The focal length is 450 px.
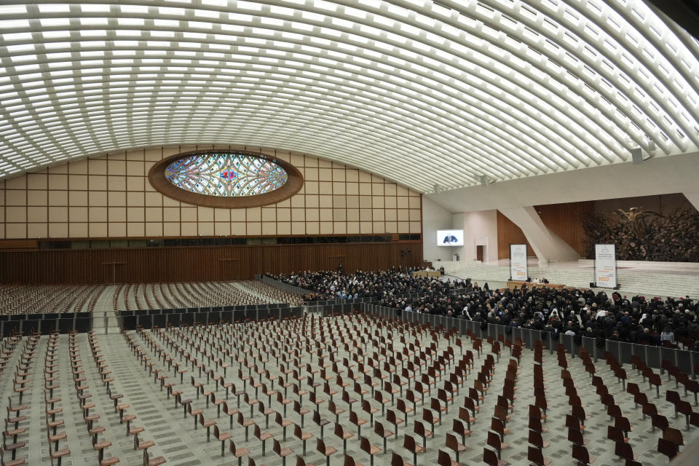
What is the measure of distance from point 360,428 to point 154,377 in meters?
6.96

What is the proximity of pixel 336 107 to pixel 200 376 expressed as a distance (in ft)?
63.2

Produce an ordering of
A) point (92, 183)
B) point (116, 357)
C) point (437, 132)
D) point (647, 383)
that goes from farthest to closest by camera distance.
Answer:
point (92, 183)
point (437, 132)
point (116, 357)
point (647, 383)

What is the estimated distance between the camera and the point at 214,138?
3653cm

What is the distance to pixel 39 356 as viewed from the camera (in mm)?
14742

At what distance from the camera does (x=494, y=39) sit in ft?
53.2

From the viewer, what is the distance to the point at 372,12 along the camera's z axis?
51.3 ft

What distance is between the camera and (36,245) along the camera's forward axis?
1335 inches

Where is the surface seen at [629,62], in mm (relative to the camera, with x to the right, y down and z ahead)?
(9871, -6020, 15891)

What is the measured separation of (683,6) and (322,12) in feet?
52.2

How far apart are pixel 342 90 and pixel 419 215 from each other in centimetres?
2163

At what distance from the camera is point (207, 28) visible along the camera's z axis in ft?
57.3

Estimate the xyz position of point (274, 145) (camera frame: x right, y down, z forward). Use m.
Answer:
(-6.39, -7.38, 38.22)

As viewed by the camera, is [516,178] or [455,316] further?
[516,178]

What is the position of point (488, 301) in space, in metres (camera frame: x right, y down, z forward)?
(5.67, 2.77, 18.33)

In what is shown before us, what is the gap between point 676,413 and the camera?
820 centimetres

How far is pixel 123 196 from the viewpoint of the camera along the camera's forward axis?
35.9 metres

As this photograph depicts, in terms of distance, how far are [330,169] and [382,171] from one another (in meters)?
4.78

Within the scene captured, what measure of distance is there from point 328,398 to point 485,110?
17.8 meters

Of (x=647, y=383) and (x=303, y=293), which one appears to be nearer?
(x=647, y=383)

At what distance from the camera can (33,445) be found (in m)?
7.92

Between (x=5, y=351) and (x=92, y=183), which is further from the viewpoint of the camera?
(x=92, y=183)

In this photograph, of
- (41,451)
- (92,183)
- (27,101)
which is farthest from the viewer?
(92,183)
